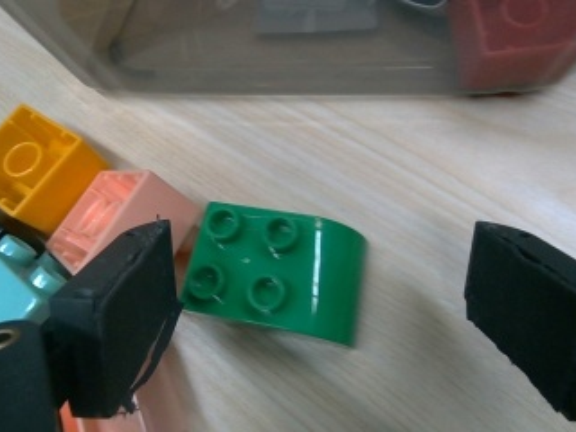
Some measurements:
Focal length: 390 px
**Express, in the camera's frame, the shift needed to bring the pink brick at column 121, row 211 to the location of the green four-stud brick at column 274, row 270: left/right, up/down, forward/back.**
Right: 3.8 cm, then down: 1.6 cm, then forward: 0.7 cm.

**Quick check: is the green four-stud brick at column 274, row 270 less than 7.3 cm wide?**
Yes.

**Find the pink brick at column 121, row 211 in the image. Is the orange brick at column 29, row 166 to the right or left of it?**
Left.

**Down or up in the picture: which way must the orange brick at column 29, row 166 go to end up at the green four-stud brick at column 274, row 270?**
Down.

